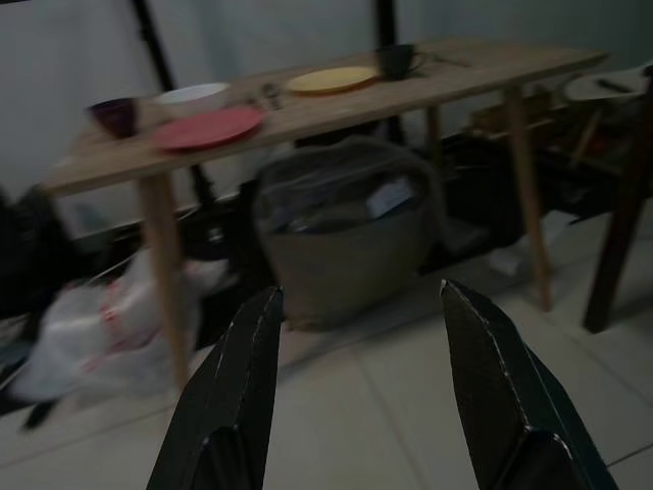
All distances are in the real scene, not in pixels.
**What's the straight distance from pixel x=614, y=213 over to pixel x=411, y=428?**
0.664 metres

**depth from camera for pixel x=614, y=213**
0.932 metres

**Tell me the distance from the camera to pixel x=126, y=295.**
1.130 metres

**Has pixel x=411, y=428 got more than 0.5 metres of space between it and the camera?**
yes

**Give me the range from the camera to pixel x=198, y=93.**
0.910 metres

**Need the farther of pixel x=270, y=239 and pixel x=158, y=227 from the camera.**
pixel x=270, y=239

